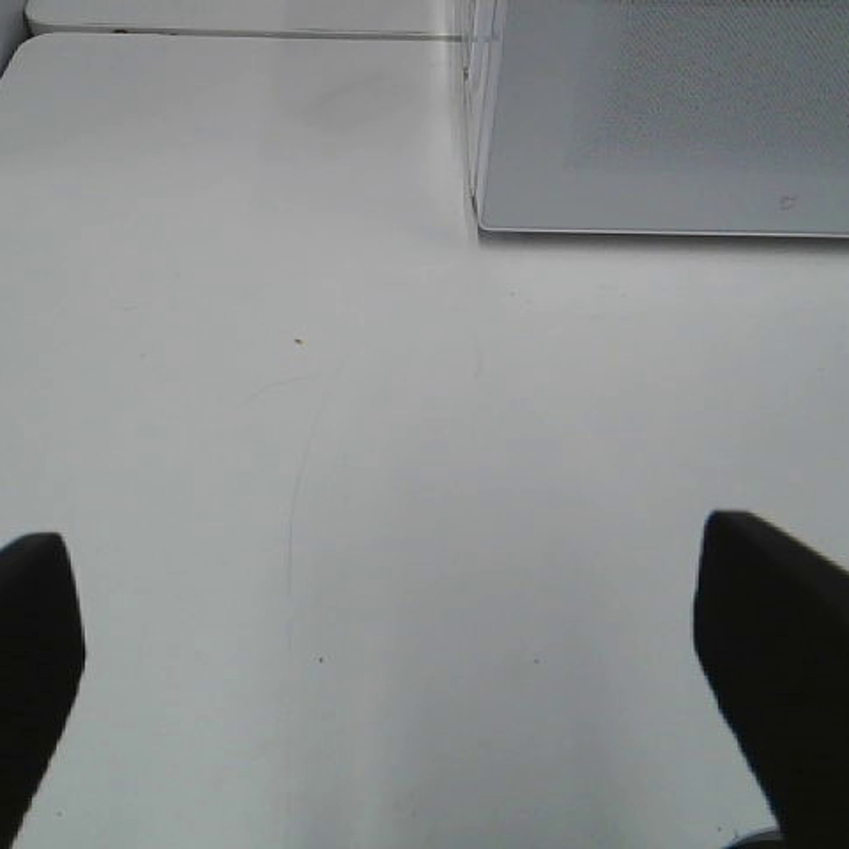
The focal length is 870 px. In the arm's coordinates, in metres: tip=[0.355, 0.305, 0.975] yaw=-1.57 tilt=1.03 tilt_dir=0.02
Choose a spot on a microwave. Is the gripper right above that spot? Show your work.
Microwave: pixel (711, 107)
Spot straight below the gripper: below the image
Gap right in the image ≈ 0.167 m
Gap up in the image ≈ 0.350 m
Image right, in the arm's axes = (cos(yaw), sin(yaw)) = (cos(-1.57), sin(-1.57)) = (0.001, -1.000)
Image up, in the arm's axes = (-sin(yaw), cos(yaw)) = (1.000, 0.001)
Move = gap right × image right + gap up × image up = 0.167 × (0.001, -1.000) + 0.350 × (1.000, 0.001) = (0.350, -0.167) m
New position = tip + move = (0.355, 0.305) + (0.350, -0.167) = (0.705, 0.138) m
Length of the move = √(0.350² + (-0.167)²) = 0.388 m
Lined up (within 0.02 m)? 0.388 ≥ 0.02, so no
